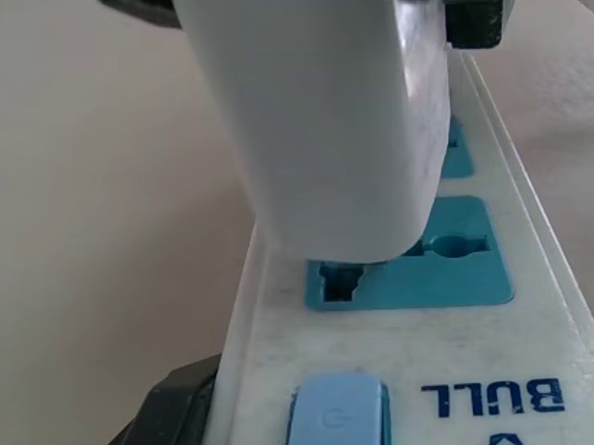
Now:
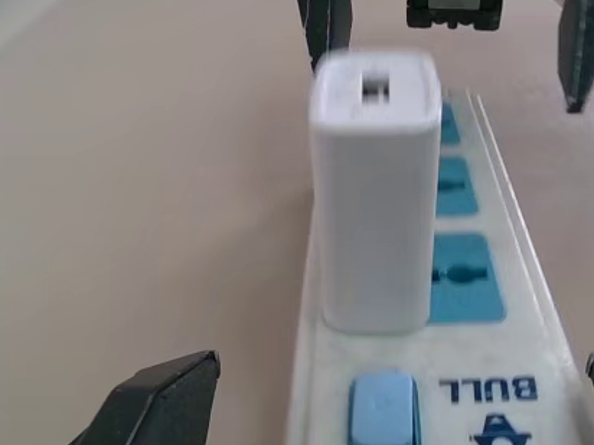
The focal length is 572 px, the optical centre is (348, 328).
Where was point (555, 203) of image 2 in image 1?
[571, 188]
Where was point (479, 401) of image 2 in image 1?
[479, 414]
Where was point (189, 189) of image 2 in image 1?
[146, 161]
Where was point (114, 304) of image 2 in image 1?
[36, 285]
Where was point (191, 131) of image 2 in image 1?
[157, 102]
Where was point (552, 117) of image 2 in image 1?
[565, 99]
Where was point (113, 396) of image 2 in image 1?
on the gripper
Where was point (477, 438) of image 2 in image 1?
out of view
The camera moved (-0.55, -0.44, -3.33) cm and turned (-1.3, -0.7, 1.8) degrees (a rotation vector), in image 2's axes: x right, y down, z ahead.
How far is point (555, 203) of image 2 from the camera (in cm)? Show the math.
Match in image 1: (571, 188)
Lens distortion: small
With the camera's turn undone = (571, 188) rotated by (1.3, 0.7, -1.8) degrees = (576, 166)
Shift in y = 166 − 203 = -37 px
Pixels from centre = 166 − 328 = -162 px
Depth = (focal length × move down − pixels from centre × move ahead) / shift = (572 × (-0.44) − (-162) × (-3.33)) / (-37) = (-251.68 − 539.46) / (-37) = -791.14 / (-37) = 21.4 cm
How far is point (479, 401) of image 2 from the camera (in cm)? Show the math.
Match in image 1: (479, 414)
Lens distortion: small
With the camera's turn undone = (479, 414) rotated by (1.3, 0.7, -1.8) degrees = (488, 397)
Shift in x = 488 − 479 = 9 px, too small to triangulate
Estimated depth ≈ 10.9 cm
